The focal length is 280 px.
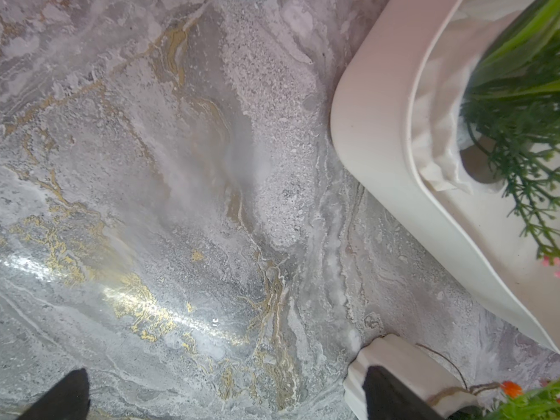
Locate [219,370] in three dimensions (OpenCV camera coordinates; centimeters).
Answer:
(-5.1, 12.6, 23.0)

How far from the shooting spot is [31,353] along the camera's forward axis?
0.155 m

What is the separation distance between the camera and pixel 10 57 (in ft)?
0.403

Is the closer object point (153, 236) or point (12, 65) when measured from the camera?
point (12, 65)

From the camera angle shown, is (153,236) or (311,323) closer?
(153,236)

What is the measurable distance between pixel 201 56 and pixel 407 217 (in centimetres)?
18.1

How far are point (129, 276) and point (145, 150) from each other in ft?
0.261

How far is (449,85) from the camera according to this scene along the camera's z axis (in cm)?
15.8

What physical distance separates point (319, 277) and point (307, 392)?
4.65 inches

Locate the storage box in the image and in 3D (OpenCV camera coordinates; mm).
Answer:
(374, 137), at (51, -38, 175)

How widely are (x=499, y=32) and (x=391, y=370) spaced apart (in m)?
0.248

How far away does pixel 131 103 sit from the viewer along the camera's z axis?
155 mm

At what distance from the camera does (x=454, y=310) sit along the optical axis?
0.367 meters

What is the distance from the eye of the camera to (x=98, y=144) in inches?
5.93

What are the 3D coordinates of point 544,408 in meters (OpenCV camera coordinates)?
(0.145, 0.105, 0.187)

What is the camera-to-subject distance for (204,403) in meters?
0.231

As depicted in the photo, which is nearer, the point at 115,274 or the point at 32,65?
the point at 32,65

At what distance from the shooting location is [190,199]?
185mm
